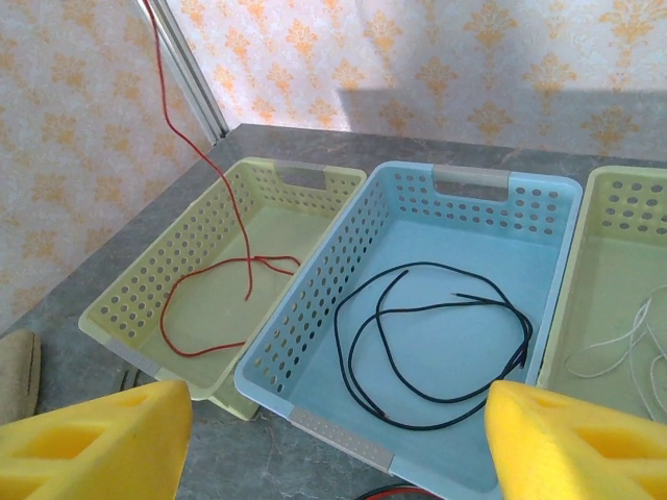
1. Turn this picture through a full turn: is the blue basket at pixel (513, 240) then on the right or left of it?
Right.
2. To move the blue basket at pixel (513, 240) toward the middle of the image, do I slide it left or right?
Left.
3. If you faced the camera, which of your ears, left or right, would be farther from the yellow-green basket at pixel (617, 263)?
Right.
